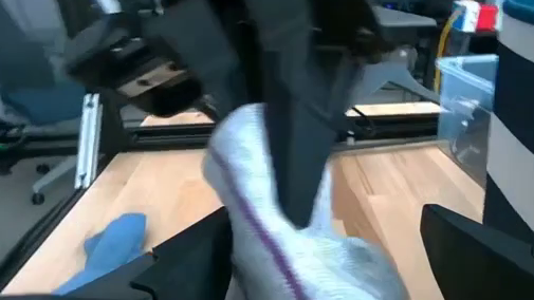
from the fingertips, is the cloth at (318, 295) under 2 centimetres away No.
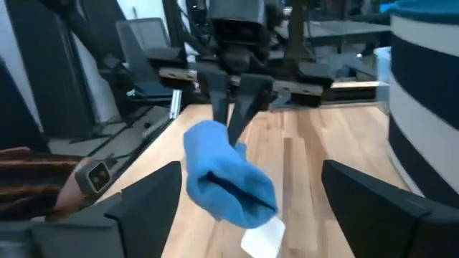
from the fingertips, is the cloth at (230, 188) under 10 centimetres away Yes.
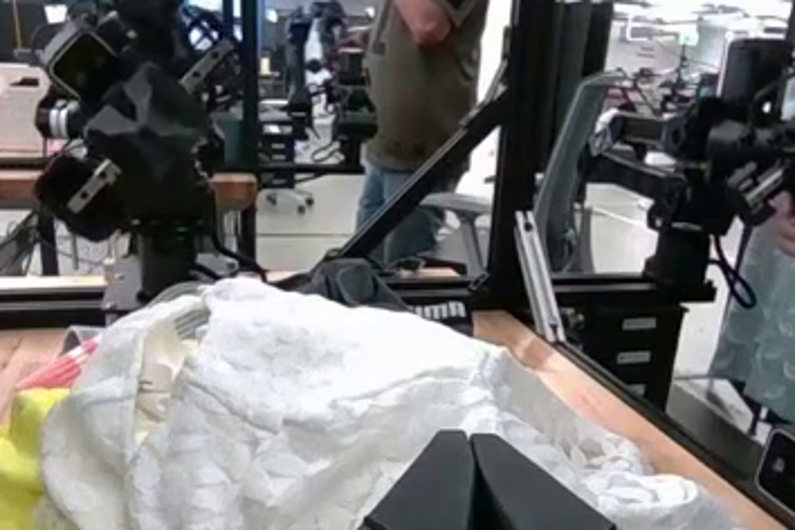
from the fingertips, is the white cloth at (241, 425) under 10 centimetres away No.
